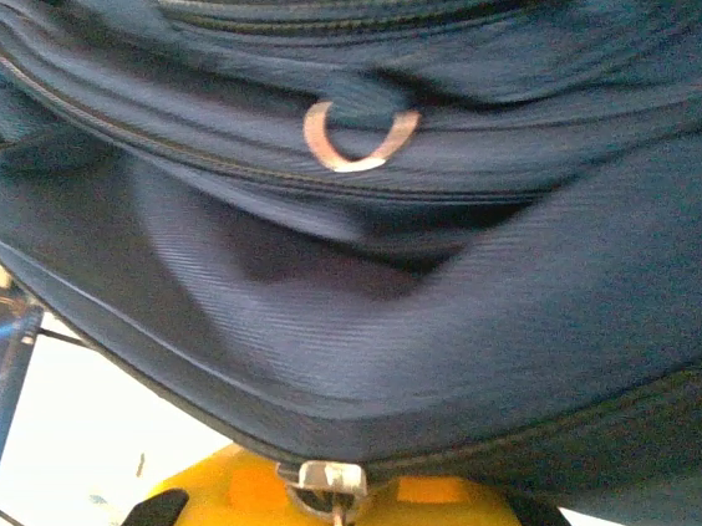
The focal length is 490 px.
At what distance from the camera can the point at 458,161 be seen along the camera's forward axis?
8.0cm

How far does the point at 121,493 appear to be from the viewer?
22.8 centimetres

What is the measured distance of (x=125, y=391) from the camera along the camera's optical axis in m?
0.246

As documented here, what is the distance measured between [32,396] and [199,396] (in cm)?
25.6

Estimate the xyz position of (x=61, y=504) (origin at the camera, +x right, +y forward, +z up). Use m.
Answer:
(-0.149, 0.246, -0.124)

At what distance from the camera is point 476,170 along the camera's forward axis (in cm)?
7.9

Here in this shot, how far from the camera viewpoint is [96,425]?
0.249m

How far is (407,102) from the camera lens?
8.5cm

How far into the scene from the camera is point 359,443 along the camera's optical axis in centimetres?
7.0

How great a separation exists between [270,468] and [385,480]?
0.017 meters

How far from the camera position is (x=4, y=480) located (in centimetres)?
27.0

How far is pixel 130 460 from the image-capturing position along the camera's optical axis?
232mm

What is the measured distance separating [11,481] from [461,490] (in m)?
0.300

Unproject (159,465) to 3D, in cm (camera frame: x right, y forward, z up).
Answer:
(-8.9, 22.5, -9.4)

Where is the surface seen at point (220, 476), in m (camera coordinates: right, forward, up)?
(-0.018, 0.067, -0.029)

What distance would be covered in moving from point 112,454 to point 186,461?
0.047 metres
